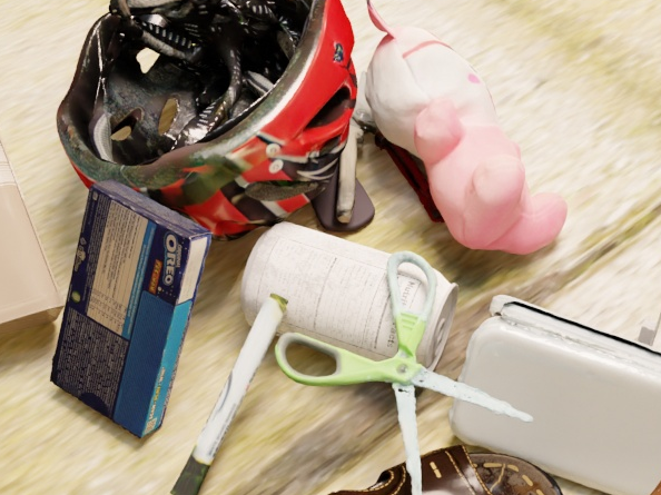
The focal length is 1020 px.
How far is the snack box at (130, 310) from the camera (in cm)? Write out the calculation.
Edges: (153, 199), (99, 412)
Real size: about 14.1 cm
Size in pixels = sqrt((153 - 99)^2 + (412 - 199)^2) = 220 px
Depth = focal length * real size / size in pixels = 1020 * 14.1 / 220 = 65.4 cm
